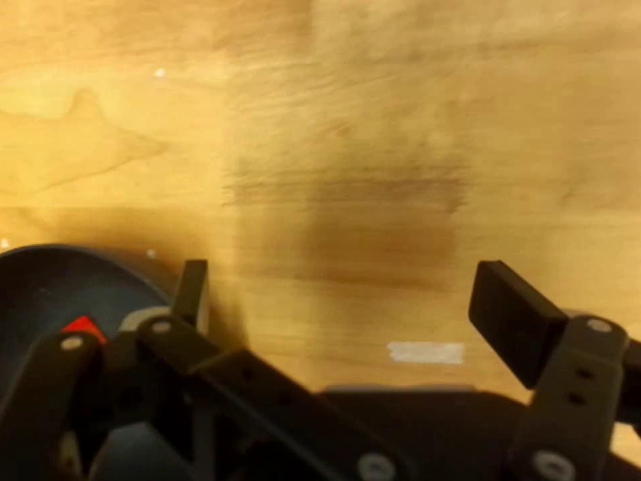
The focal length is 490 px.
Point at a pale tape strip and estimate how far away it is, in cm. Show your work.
Position in the image: (426, 353)
Edges: (388, 353), (463, 353)
Size in pixels = 463 - 388 = 75 px
Physical size ≈ 4.0 cm
Depth = focal length × physical size / size in pixels = 490 × 4.0 / 75 = 26.1 cm
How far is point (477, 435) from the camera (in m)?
0.09
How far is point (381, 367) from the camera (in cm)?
28.1
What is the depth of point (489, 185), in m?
0.25
